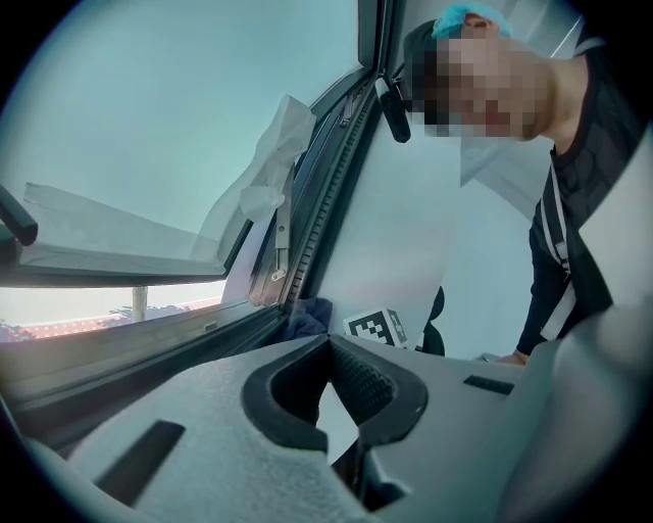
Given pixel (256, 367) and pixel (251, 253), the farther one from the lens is pixel (251, 253).
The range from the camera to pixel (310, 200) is 29.8 cm.
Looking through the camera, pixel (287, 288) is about 28.1 cm away.
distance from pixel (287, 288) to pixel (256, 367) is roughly 22.2 cm
